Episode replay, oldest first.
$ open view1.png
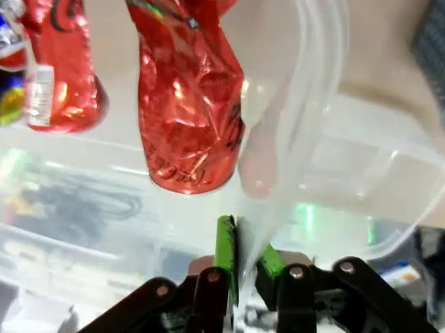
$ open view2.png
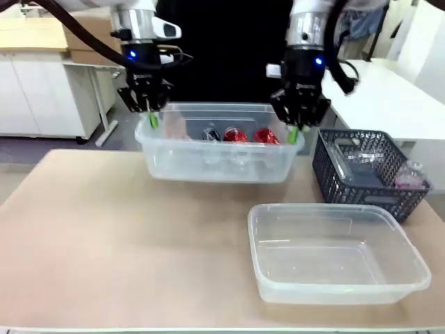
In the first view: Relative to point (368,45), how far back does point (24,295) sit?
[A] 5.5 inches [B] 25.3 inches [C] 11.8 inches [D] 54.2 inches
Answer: [B]
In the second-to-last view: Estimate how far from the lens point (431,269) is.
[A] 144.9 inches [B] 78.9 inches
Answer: [B]
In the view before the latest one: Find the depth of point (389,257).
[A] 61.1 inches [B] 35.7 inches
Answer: [A]
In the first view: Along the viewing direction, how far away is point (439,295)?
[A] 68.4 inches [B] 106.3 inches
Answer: [A]
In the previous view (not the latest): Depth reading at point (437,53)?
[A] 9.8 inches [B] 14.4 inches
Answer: [A]
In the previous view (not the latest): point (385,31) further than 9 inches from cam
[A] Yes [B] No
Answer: [A]
